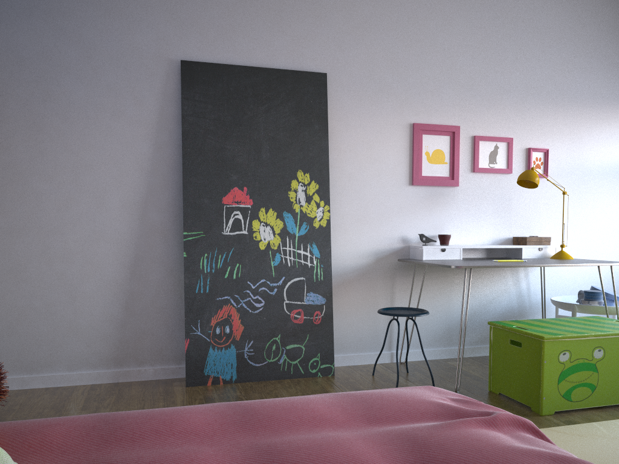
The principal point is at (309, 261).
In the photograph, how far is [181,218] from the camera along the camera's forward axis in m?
3.42

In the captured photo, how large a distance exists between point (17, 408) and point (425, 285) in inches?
107

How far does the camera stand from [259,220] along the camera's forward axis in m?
3.43

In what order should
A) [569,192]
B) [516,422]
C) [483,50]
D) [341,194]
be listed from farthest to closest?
[569,192] → [483,50] → [341,194] → [516,422]

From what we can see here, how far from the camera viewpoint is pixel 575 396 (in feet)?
9.22

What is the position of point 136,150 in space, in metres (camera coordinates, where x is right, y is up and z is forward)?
(-1.07, 0.69, 3.32)

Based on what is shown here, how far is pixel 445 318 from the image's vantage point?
3.99 m

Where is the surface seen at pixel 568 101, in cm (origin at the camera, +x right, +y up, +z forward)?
(203, 126, 419)

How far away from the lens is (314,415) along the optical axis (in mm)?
1416

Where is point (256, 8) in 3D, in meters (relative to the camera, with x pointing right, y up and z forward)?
(-0.34, 1.64, 3.47)

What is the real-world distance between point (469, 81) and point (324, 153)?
1284 millimetres

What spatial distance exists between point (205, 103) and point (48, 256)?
1.33m

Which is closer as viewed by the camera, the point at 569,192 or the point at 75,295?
the point at 75,295

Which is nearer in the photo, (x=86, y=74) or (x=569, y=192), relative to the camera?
(x=86, y=74)

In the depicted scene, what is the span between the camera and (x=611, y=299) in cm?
380

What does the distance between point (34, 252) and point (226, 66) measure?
5.40 feet

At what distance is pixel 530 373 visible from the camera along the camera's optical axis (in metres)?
2.84

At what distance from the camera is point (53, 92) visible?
125 inches

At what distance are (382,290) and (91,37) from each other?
2484 mm

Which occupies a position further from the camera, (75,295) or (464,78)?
(464,78)

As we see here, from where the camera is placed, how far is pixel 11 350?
3.18 m

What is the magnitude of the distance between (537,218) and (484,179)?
0.56 m

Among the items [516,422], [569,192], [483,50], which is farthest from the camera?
[569,192]
